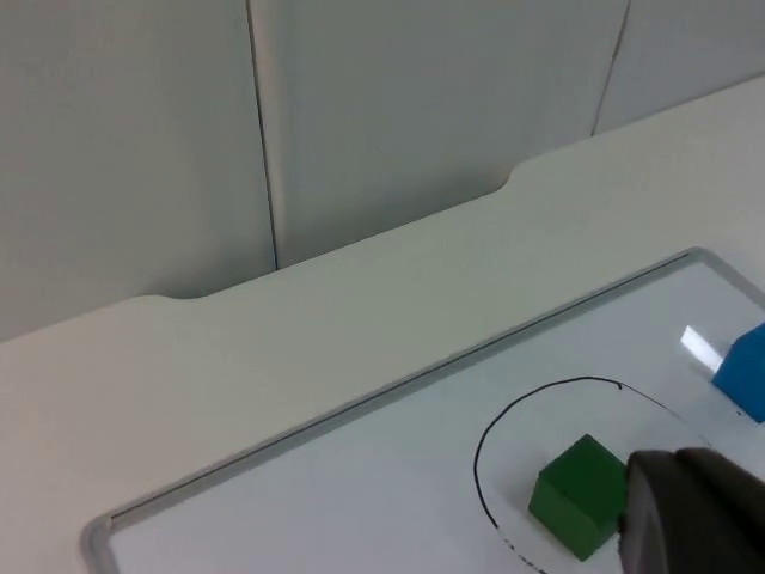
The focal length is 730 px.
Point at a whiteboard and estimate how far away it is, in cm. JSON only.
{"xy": [367, 490], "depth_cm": 51.7}
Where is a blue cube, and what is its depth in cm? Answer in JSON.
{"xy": [739, 377], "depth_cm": 56.6}
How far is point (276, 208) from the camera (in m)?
0.680
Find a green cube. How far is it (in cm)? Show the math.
Position in the image: (580, 490)
Endpoints: (550, 530), (618, 459)
Span in pixels = sqrt((618 - 550)^2 + (530 - 459)^2) = 98 px
True span: about 6.6 cm
Distance = focal length * true span / span in pixels = 730 * 6.6 / 98 = 49.2 cm
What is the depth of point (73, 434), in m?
0.547
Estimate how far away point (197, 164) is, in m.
0.602
